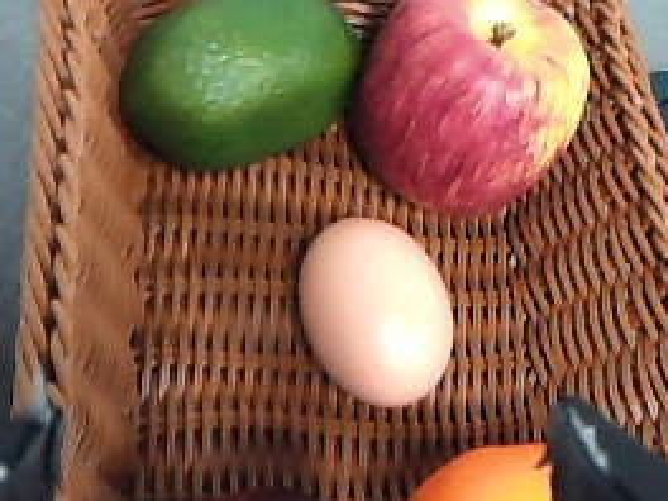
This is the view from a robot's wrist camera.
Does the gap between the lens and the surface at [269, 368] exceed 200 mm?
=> Yes
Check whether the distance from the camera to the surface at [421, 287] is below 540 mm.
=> Yes
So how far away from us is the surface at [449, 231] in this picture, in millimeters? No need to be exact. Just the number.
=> 395
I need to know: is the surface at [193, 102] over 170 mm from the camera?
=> Yes
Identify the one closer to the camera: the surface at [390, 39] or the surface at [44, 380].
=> surface at [44, 380]
